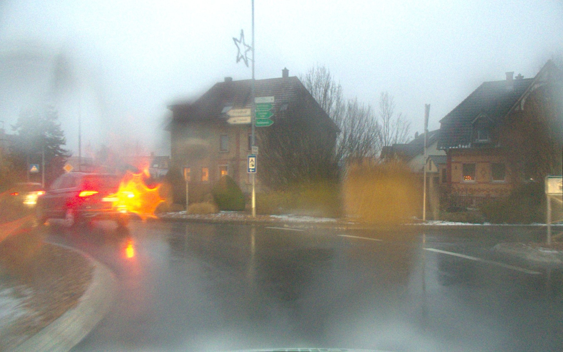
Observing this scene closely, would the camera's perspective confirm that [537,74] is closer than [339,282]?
No

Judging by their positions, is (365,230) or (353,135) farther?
(353,135)

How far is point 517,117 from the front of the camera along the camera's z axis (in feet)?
72.3

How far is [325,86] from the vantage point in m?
25.0

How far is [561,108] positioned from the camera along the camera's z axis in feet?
68.0

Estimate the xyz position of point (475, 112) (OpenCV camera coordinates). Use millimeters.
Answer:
(15465, -4740, 38621)

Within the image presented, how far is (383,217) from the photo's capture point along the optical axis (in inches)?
641

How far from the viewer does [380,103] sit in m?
25.9

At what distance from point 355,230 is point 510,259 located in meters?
6.80

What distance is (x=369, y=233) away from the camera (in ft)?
52.1

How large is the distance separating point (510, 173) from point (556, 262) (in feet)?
46.0

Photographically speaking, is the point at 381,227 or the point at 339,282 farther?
the point at 381,227

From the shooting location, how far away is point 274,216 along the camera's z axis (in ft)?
58.6

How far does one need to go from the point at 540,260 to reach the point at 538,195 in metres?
1.61

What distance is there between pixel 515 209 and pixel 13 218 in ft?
50.9

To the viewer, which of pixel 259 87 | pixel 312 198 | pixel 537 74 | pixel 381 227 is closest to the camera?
pixel 381 227

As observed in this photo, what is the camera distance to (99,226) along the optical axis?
13663 mm

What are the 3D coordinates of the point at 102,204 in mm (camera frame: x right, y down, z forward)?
(-5356, 883, 13779)

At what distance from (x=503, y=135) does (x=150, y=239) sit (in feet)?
54.5

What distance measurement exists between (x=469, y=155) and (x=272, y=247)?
20706 mm

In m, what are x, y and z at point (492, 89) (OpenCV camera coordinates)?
(17.36, -6.70, 39.81)

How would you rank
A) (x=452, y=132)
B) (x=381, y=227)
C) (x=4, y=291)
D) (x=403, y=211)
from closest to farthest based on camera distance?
1. (x=4, y=291)
2. (x=381, y=227)
3. (x=403, y=211)
4. (x=452, y=132)

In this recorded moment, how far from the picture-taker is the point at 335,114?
23.0 meters
